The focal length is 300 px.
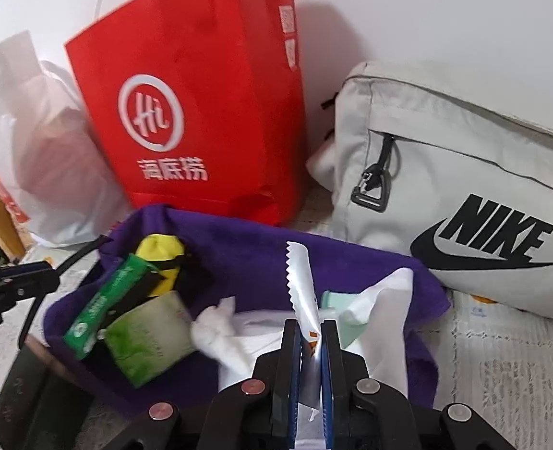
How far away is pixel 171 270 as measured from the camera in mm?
274

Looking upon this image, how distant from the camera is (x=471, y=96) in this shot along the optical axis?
6.91 inches

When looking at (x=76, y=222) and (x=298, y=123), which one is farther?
(x=76, y=222)

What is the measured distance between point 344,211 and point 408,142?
87mm

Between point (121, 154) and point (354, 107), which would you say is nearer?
point (354, 107)

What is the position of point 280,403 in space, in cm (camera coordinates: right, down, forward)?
(0.0, 4.6, 6.6)

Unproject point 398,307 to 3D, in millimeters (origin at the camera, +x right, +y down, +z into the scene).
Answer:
(77, 51, 170)

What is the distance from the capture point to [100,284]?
287 mm

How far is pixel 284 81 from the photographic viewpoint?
0.864 ft

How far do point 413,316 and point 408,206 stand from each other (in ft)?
0.284

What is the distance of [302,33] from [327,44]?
3.1 cm

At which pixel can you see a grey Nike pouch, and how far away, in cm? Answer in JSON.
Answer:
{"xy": [486, 195], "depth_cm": 18.0}

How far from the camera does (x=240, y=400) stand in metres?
0.067

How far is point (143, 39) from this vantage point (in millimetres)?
205

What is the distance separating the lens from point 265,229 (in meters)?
0.287

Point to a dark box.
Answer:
[40, 412]

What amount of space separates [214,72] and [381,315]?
0.715 ft

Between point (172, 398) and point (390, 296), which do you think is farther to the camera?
point (172, 398)

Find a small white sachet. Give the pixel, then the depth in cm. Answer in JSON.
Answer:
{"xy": [302, 282], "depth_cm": 11.8}

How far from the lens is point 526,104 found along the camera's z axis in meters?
0.160
